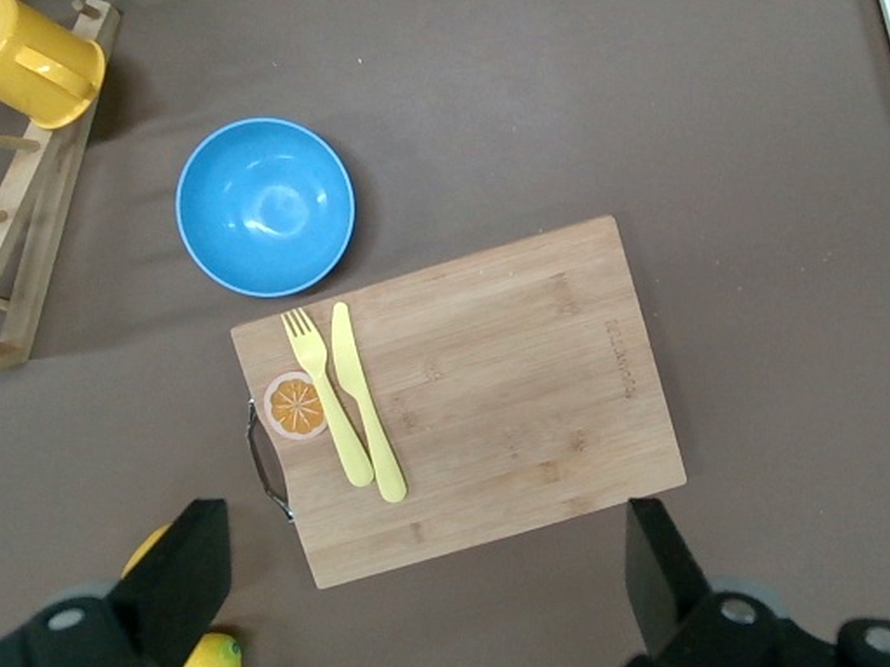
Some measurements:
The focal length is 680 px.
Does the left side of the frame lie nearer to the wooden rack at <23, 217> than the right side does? yes
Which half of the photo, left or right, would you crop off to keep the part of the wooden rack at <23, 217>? right
